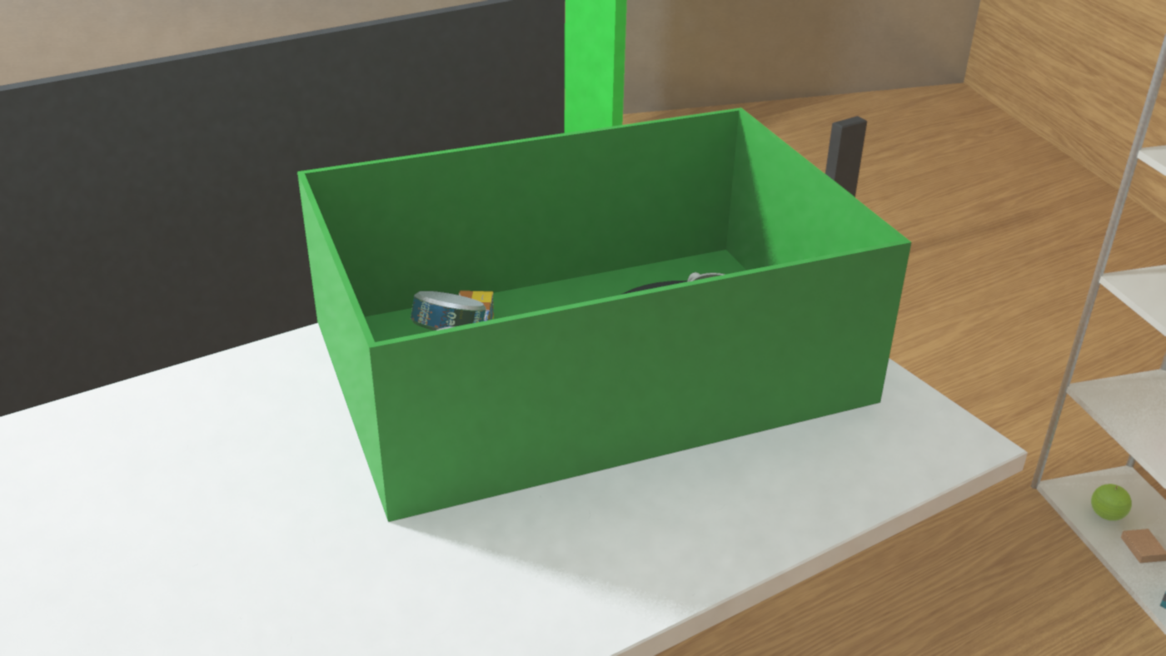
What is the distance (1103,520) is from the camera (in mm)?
2551

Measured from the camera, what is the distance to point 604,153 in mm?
1522

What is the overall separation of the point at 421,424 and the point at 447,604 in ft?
0.580

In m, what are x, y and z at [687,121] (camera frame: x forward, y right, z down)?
(1.544, 0.140, -0.276)

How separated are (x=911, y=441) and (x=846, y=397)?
0.293 ft

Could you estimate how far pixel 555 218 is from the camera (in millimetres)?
1548

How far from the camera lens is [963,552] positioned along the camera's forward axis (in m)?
2.483

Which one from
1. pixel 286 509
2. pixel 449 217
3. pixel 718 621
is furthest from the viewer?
pixel 449 217

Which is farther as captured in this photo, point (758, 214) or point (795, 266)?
point (758, 214)

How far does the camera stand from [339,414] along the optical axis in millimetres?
1348

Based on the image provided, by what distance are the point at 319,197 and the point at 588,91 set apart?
8.418ft

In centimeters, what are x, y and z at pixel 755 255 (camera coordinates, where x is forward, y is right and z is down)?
(159.9, 24.0, -10.1)

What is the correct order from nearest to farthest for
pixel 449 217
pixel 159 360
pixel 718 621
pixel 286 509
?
pixel 718 621, pixel 286 509, pixel 449 217, pixel 159 360

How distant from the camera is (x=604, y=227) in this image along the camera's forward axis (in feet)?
5.199

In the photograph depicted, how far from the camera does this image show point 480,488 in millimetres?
1219

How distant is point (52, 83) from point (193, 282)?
37.3 centimetres

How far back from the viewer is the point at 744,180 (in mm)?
1589

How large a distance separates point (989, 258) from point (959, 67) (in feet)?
4.900

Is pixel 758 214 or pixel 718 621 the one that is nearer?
pixel 718 621

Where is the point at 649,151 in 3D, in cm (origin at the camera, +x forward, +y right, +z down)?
(154.6, 8.9, -23.8)

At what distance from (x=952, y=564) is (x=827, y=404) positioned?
4.202ft

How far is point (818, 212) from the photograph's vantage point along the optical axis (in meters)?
1.421
